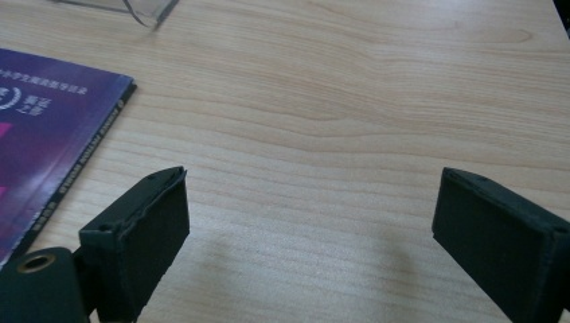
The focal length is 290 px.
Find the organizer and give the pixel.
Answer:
[144,7]

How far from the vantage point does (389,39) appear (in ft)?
0.58

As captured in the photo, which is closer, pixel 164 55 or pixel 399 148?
pixel 399 148

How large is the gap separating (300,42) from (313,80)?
0.03 meters

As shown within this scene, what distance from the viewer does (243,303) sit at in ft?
0.34

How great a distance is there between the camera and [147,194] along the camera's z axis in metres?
0.07

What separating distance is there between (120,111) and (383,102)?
0.444 ft

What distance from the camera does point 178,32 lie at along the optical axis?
18.0 centimetres

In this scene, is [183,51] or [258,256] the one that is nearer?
[258,256]

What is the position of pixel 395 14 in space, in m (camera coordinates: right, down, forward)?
(0.073, -0.097, 0.191)

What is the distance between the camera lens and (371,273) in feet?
0.36

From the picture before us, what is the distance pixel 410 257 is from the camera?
0.11m

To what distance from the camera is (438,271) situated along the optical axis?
4.38 inches

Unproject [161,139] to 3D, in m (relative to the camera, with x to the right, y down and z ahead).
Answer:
(-0.059, -0.010, 0.140)

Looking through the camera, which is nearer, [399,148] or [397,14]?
[399,148]

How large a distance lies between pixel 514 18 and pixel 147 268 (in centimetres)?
24.9

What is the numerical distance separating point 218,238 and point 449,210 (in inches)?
3.25

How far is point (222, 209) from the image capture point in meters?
0.12
